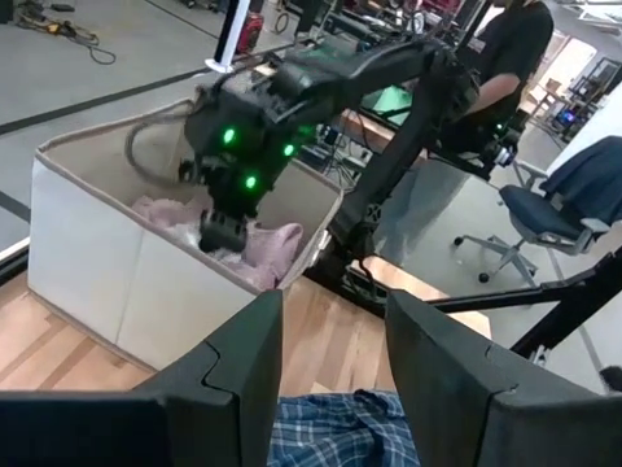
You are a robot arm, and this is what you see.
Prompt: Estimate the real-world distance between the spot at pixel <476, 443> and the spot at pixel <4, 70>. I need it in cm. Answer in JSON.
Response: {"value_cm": 337}

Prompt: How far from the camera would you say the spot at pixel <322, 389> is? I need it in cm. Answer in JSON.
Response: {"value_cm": 59}

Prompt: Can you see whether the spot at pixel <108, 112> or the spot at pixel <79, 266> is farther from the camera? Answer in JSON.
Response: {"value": "spot at pixel <108, 112>"}

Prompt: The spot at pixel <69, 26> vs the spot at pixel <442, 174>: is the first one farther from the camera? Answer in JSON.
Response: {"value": true}

